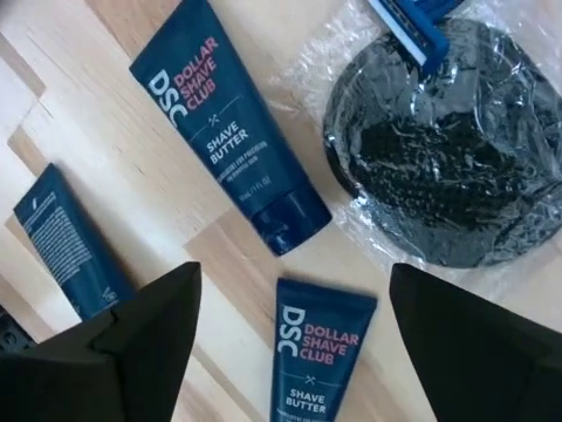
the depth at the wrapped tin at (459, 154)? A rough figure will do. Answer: 127 mm.
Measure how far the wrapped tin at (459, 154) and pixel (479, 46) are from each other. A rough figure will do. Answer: 34 mm.
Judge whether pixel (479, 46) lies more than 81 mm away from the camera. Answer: Yes.
